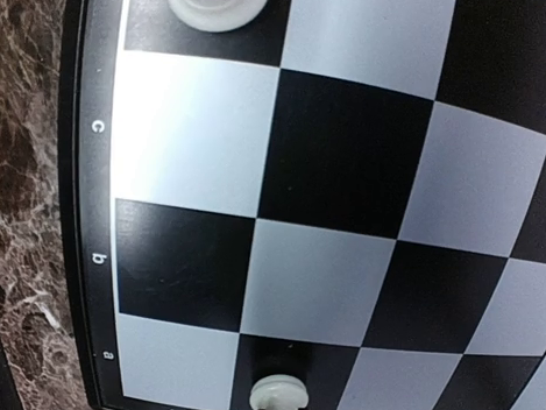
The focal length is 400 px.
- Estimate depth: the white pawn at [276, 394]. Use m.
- ~0.094 meters.
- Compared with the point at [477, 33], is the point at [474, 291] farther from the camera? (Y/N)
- Y.
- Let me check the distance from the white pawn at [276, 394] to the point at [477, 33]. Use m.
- ~0.096 meters.
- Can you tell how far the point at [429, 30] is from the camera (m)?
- ~0.069 meters.
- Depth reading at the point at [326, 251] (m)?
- ~0.087 meters.
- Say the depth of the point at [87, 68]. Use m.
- ~0.073 meters.
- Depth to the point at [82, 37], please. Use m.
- ~0.071 meters.
